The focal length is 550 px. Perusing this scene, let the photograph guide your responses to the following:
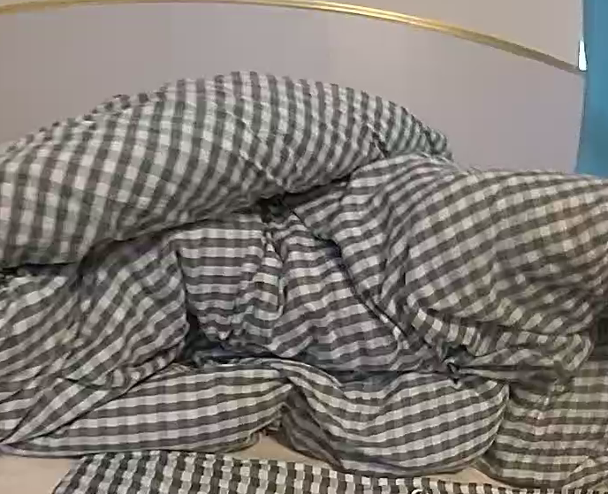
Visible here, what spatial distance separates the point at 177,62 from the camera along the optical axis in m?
1.29

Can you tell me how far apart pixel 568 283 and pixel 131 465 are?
18.79 inches

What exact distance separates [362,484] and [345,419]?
70 mm

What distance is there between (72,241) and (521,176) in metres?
0.43

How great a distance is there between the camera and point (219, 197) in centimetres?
49.9

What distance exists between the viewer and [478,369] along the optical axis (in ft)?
1.81

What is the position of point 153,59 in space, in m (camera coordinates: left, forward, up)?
(0.339, 1.281, 0.481)

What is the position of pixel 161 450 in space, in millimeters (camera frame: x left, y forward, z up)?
(139, 502, -202)

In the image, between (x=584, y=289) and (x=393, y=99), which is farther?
(x=393, y=99)

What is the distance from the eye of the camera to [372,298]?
1.787 ft

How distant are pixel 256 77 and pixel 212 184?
16.0 cm

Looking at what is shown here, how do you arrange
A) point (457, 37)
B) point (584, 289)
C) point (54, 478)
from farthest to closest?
point (457, 37), point (584, 289), point (54, 478)

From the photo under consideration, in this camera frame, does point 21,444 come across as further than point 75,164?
Yes

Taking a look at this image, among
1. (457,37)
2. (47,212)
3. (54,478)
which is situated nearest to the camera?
(47,212)

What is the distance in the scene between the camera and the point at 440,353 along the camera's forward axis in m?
0.55

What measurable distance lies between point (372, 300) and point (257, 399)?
15.3 cm

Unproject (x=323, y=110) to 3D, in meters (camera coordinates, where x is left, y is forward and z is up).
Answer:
(-0.027, 0.574, 0.146)

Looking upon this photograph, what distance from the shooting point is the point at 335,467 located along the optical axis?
1.827ft

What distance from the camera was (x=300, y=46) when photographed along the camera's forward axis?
4.267 feet

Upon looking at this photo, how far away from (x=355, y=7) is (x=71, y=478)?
1.23m

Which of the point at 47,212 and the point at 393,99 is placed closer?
the point at 47,212

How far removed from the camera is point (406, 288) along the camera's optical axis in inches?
20.62

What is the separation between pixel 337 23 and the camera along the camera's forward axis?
4.229 feet
